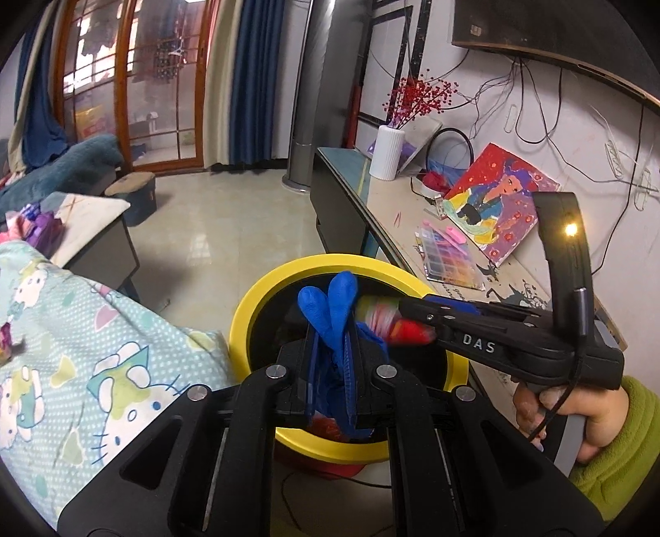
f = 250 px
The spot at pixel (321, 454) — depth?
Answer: Approximately 16.4 centimeters
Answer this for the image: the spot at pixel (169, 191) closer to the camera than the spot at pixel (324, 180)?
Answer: No
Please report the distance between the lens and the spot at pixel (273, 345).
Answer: Approximately 30.3 centimeters
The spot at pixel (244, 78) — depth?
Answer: Approximately 132.2 centimeters
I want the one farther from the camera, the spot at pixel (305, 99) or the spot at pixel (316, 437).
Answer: The spot at pixel (305, 99)
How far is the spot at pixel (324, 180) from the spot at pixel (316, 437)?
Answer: Approximately 97.1 centimeters
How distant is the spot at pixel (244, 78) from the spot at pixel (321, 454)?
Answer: Approximately 191.5 centimeters
